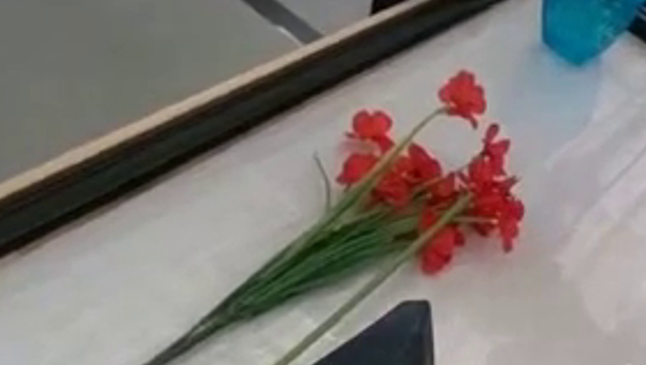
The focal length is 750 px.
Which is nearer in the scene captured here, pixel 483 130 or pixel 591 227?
pixel 591 227

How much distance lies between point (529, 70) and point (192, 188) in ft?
0.919

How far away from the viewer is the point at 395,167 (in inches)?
18.31

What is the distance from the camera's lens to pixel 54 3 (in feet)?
6.219

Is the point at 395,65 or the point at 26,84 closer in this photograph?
the point at 395,65

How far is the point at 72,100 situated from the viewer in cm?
169.6

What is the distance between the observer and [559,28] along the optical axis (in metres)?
0.582

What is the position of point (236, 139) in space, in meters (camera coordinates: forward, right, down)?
(0.502, -0.052, -0.027)

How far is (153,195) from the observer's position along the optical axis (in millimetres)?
465

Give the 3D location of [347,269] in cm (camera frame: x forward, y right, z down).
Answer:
(43.6, 1.5, 5.0)

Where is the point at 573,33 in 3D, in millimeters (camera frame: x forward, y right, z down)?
(575, 199, -120)

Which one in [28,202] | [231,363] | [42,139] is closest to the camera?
[231,363]

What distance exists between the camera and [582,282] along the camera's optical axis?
0.446 metres

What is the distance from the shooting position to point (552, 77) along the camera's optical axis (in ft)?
1.904

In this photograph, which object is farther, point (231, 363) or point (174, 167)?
point (174, 167)

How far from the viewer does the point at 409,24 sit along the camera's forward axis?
0.589 meters

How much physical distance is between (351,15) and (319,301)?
166.8 cm

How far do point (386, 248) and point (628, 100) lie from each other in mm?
269

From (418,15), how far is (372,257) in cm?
24.4

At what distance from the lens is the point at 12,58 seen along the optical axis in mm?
1762

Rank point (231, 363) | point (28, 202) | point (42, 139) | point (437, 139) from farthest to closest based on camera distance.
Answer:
point (42, 139) > point (437, 139) > point (28, 202) > point (231, 363)

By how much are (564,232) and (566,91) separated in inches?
5.81

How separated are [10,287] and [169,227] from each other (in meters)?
0.082
